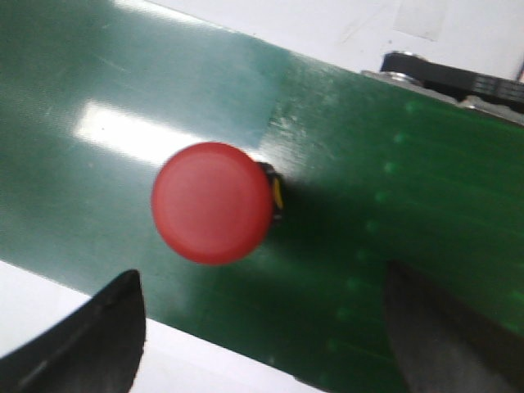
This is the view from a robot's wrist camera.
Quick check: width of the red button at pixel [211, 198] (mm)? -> Somewhere near 34 millimeters.
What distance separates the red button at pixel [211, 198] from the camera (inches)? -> About 4.4 inches.
